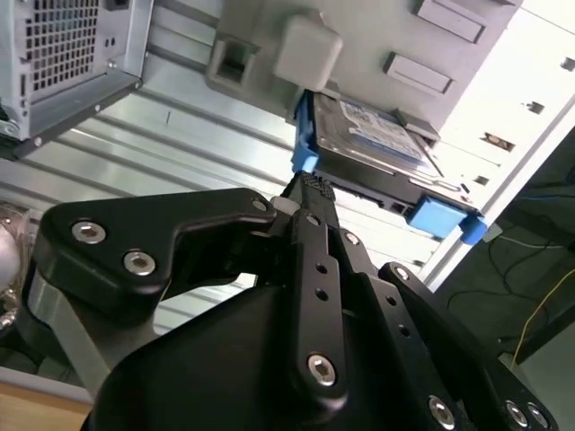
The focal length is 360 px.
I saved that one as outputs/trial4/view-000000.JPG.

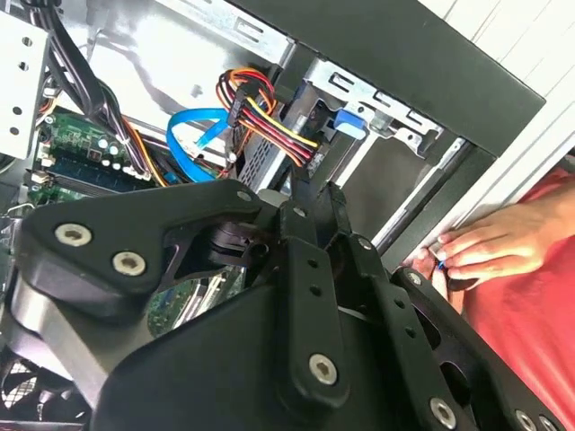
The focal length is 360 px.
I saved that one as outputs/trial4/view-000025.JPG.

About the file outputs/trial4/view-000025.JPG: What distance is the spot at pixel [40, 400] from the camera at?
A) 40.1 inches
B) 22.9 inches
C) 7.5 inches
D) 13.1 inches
D
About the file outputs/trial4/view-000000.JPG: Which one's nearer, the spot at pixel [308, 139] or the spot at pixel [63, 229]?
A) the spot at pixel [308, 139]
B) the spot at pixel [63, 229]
B
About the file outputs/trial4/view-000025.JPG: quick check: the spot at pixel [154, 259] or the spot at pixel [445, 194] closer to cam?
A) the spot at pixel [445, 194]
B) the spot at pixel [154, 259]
B
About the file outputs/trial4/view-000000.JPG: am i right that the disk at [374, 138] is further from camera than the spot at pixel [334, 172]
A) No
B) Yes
B
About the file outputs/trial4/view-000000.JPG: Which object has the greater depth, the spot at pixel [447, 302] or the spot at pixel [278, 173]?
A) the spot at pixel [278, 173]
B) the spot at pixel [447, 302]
B
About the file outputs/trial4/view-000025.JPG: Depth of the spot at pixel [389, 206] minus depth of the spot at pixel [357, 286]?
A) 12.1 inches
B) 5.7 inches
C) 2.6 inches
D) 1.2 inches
B
